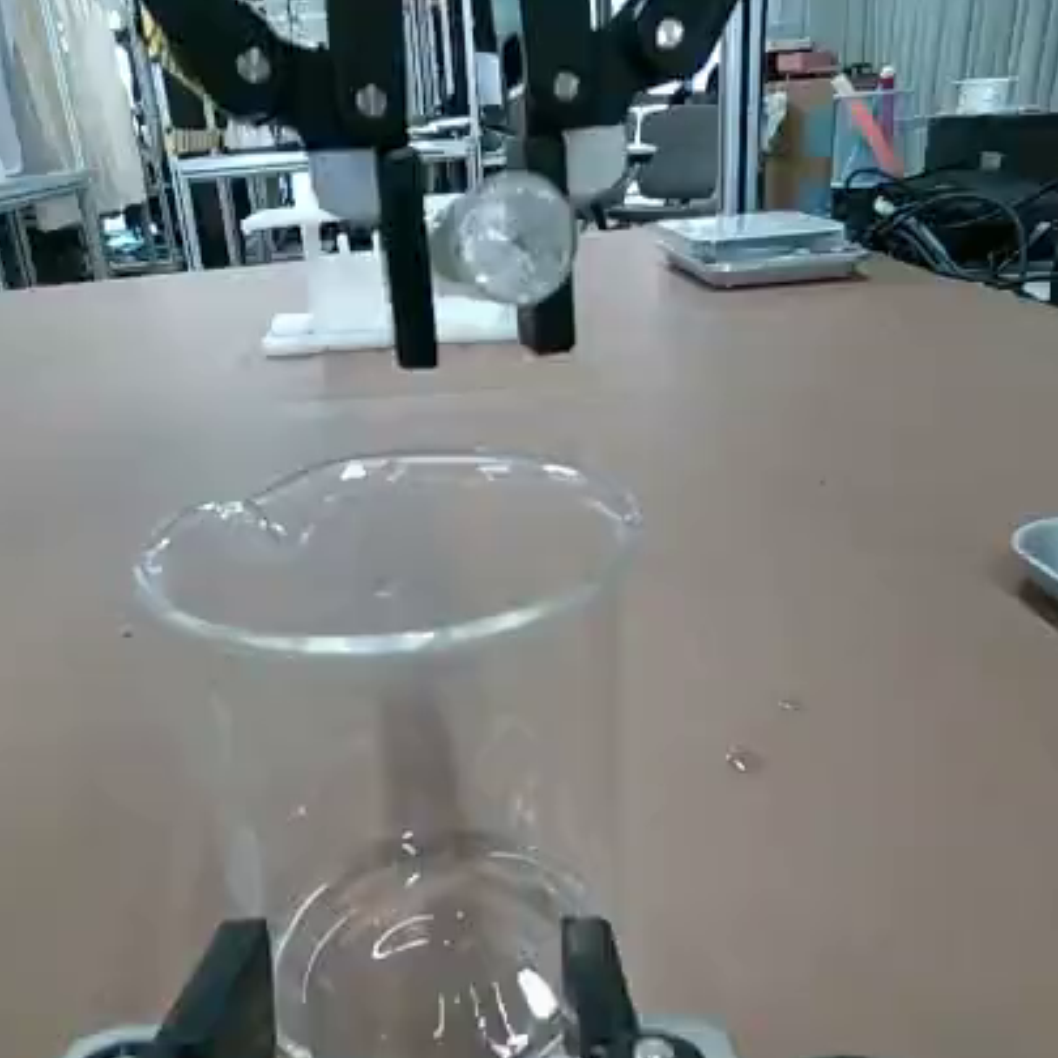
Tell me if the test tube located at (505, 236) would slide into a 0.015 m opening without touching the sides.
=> No
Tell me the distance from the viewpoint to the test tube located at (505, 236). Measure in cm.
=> About 24.0 cm.
